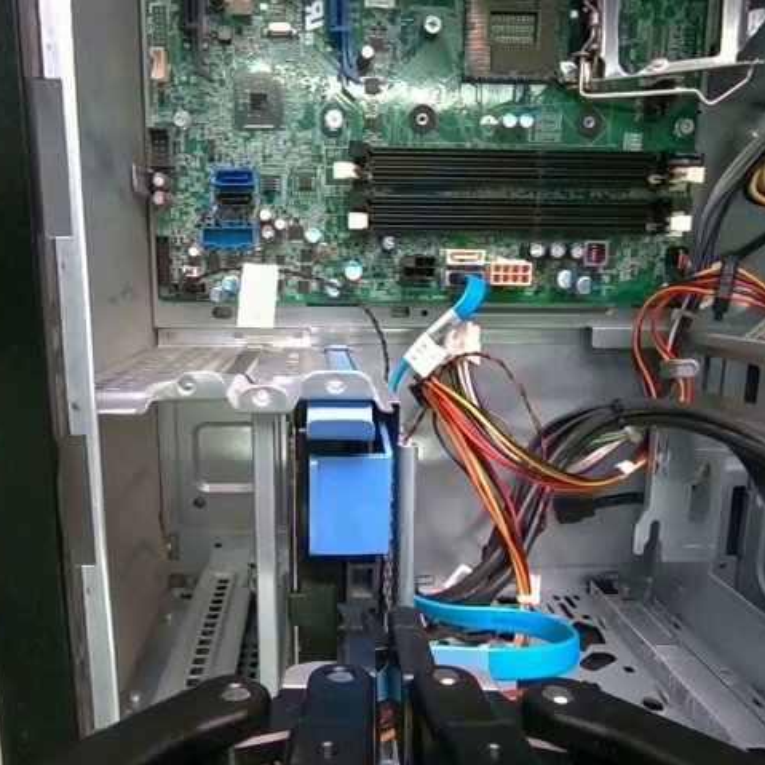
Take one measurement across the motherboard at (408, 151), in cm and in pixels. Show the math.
True size ~ 24.4 cm
Endpoints: (149, 151), (693, 151)
Size in the image = 693 - 149 = 544 px
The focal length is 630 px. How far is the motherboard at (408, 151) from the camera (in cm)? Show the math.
Depth = focal length * true size / size in the image = 630 * 24.4 / 544 = 28.3 cm
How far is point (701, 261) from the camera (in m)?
0.284
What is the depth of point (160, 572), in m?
0.289
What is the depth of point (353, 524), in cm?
16.2
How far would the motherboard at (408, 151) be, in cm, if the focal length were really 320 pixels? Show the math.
Depth = focal length * true size / size in the image = 320 * 24.4 / 544 = 14.4 cm
